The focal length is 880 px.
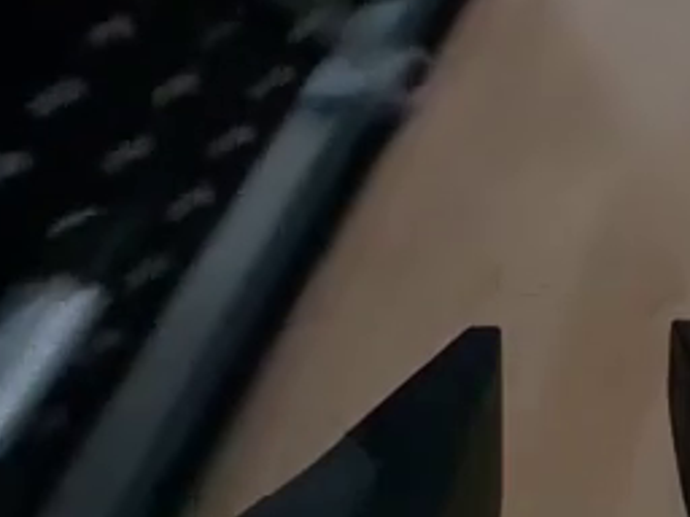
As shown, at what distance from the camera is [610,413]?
0.254m

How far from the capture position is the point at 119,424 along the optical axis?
0.348 meters

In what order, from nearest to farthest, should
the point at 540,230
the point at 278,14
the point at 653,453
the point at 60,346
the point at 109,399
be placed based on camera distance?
the point at 653,453 < the point at 60,346 < the point at 540,230 < the point at 109,399 < the point at 278,14

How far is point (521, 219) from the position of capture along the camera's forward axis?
12.72 inches

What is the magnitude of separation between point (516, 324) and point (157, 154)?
0.507ft

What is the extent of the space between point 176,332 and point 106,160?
0.072m

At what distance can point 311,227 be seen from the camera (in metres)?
0.384

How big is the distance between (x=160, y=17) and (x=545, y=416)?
8.32 inches

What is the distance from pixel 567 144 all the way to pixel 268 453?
163 millimetres

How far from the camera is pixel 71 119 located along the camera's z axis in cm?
33.1

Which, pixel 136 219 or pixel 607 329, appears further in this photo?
pixel 136 219

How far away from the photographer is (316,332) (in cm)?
36.1

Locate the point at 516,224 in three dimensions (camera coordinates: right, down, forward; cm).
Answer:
(6.5, -1.3, 32.4)

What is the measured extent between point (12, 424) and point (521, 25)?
267mm

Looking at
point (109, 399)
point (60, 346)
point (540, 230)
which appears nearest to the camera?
point (60, 346)

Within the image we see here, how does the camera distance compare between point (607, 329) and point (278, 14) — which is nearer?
point (607, 329)

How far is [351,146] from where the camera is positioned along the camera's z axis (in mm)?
397

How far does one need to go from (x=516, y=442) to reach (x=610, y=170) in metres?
0.107

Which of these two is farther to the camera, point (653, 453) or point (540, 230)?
point (540, 230)

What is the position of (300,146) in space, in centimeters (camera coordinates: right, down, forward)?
(-1.8, -5.0, 39.4)

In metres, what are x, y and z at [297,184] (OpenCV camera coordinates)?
(-0.019, -0.033, 0.392)

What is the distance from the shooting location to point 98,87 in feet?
1.105

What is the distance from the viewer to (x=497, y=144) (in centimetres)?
35.7
